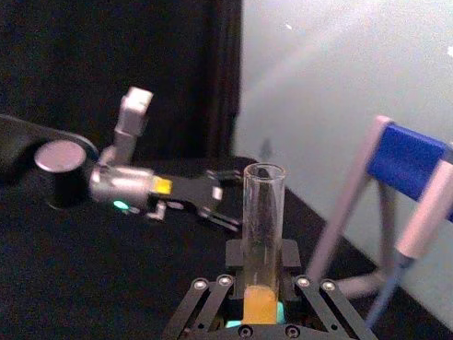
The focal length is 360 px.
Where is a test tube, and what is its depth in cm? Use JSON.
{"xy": [263, 190], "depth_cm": 13.4}
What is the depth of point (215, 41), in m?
1.08
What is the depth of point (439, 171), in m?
0.34
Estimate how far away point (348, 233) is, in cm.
67.9
